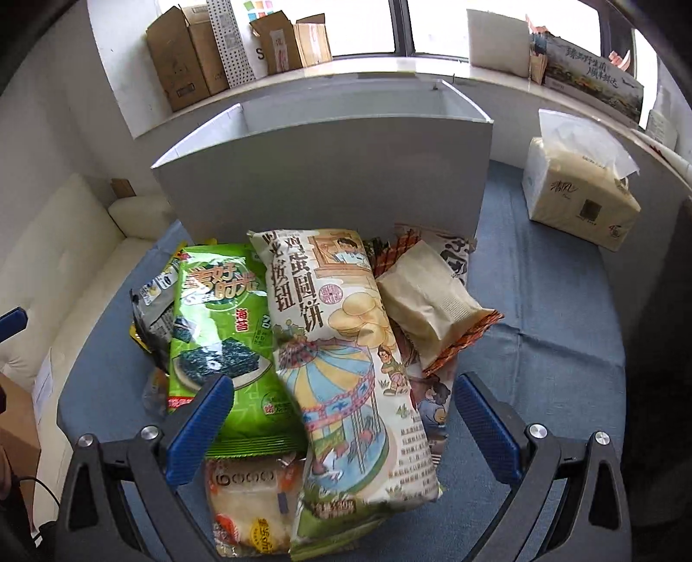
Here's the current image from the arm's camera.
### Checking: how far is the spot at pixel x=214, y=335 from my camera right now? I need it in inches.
around 5.5 in

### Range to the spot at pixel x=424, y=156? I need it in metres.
around 0.157 m

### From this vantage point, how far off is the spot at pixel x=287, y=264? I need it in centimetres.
around 13.7 cm

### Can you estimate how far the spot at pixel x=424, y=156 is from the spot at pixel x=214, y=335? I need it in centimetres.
around 17.6 cm

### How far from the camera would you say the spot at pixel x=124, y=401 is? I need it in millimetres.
around 178 mm

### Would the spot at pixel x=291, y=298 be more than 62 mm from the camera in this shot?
yes

